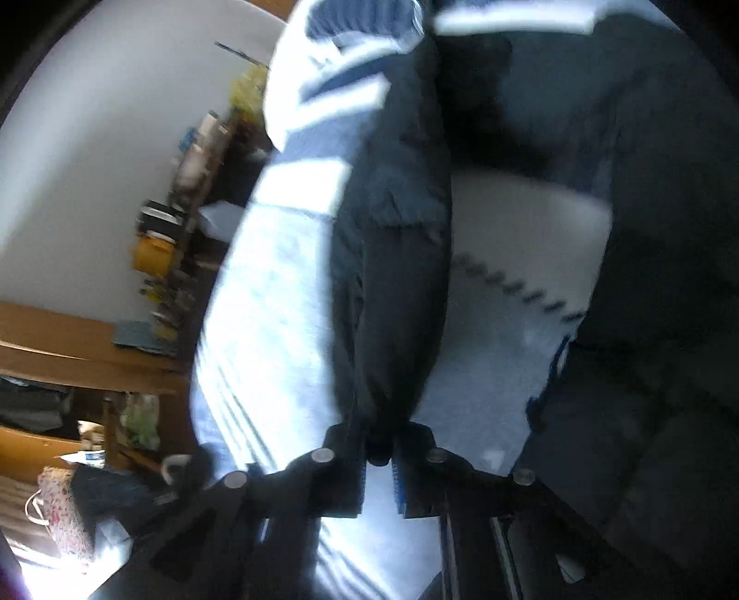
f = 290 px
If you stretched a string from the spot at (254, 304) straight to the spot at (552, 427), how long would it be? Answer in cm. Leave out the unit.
32.8
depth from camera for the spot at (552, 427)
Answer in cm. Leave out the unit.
11.2
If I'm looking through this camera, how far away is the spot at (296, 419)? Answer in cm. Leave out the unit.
23.6
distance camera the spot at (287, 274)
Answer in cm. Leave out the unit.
28.6
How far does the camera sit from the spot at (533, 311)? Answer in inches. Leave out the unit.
5.1
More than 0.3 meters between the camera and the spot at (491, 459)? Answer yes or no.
no
